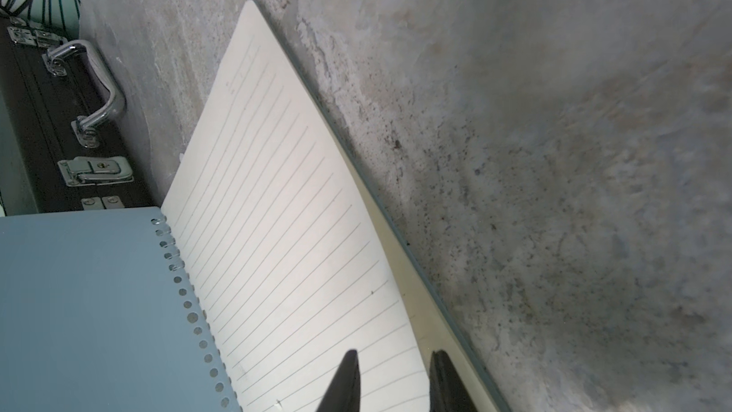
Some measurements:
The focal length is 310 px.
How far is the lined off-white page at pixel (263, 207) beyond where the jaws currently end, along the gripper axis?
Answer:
Roughly 8.7 cm ahead of the tips.
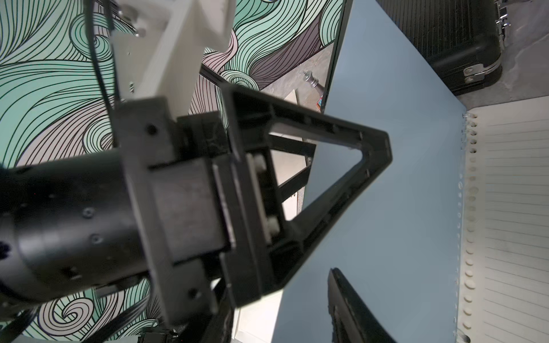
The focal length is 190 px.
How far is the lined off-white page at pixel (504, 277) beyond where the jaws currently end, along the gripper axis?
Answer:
Roughly 4.6 cm ahead of the tips.
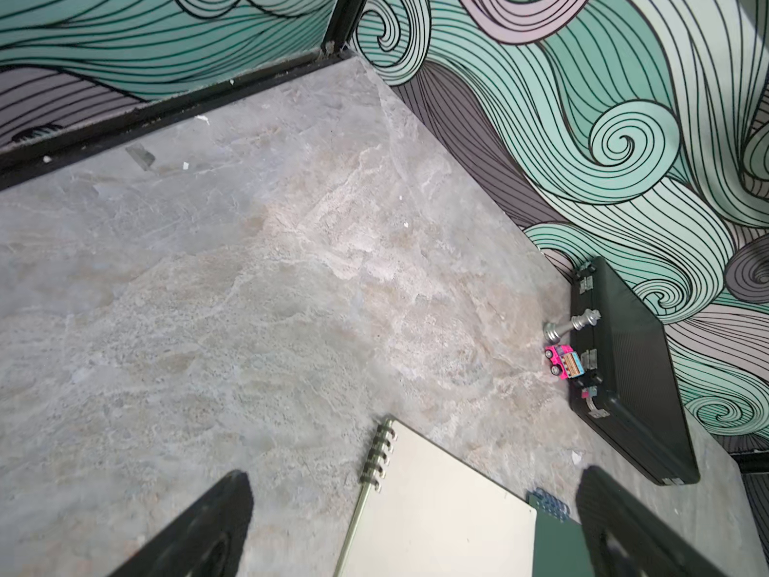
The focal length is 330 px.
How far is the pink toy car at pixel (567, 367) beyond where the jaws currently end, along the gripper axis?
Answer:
Roughly 29.5 cm ahead of the tips.
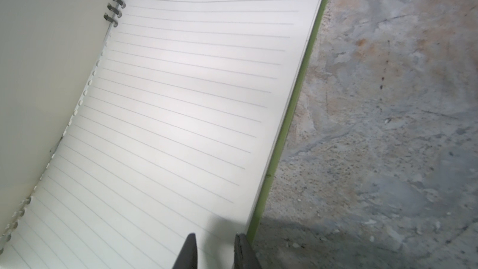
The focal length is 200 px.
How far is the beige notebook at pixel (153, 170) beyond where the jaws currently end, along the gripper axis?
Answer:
Roughly 4.3 cm ahead of the tips.
